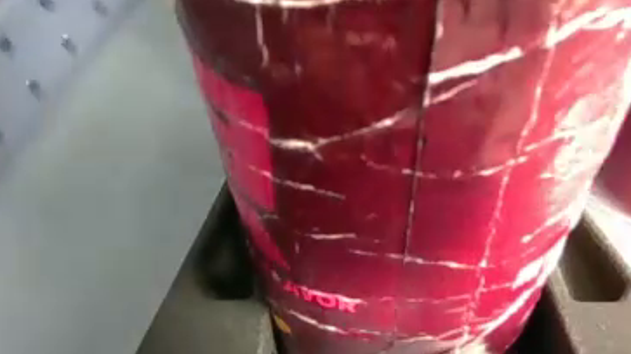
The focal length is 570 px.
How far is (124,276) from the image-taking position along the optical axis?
0.20 meters

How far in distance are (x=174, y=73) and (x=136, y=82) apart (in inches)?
0.84

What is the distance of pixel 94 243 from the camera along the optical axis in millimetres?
208

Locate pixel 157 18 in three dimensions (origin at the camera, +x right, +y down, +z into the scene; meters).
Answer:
(-0.065, -0.066, 0.237)

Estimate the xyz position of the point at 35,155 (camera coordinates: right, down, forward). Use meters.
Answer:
(-0.093, -0.007, 0.194)

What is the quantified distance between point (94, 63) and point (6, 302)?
8.7cm

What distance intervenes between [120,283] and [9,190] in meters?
0.05

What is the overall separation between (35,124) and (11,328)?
6.6 cm

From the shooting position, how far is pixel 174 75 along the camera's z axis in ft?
0.80

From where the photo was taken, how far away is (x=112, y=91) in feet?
0.71

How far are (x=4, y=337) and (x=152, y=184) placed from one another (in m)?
0.07

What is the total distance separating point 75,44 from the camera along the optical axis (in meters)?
0.20

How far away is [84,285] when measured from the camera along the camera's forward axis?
19.8cm

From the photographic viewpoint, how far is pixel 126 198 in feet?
0.72

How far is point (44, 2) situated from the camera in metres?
0.19

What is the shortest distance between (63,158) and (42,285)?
0.04 meters

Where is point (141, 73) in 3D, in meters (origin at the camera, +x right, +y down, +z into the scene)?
(-0.069, -0.042, 0.229)

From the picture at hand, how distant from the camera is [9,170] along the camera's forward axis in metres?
0.19
